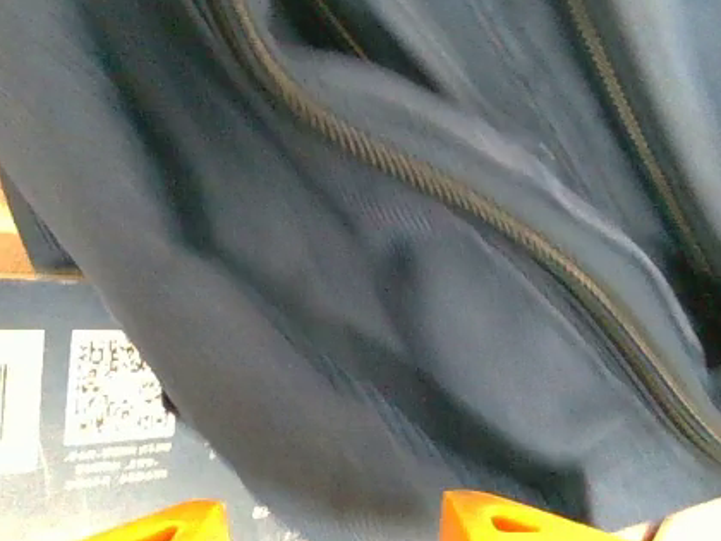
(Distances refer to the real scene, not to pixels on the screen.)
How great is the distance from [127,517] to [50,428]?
1.23 inches

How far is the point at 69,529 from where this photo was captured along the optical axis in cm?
15.1

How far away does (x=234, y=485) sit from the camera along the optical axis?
17.5cm

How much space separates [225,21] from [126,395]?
8.8 centimetres

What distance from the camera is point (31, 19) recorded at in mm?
115

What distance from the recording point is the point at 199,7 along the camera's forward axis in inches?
4.77

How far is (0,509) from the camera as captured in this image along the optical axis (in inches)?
5.58

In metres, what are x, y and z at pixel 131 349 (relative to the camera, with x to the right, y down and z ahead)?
(-0.054, 0.019, 0.154)

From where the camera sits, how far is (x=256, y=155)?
127mm

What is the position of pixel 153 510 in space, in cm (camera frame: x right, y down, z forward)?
(-5.2, 6.0, 16.3)

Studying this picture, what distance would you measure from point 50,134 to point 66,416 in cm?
6.6

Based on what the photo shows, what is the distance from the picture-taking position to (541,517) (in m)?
0.08

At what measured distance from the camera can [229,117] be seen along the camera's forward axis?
0.413ft

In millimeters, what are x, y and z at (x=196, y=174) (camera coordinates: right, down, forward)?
(-31, -18, 126)

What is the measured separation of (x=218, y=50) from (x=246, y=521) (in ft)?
0.39

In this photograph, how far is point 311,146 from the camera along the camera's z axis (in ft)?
0.42
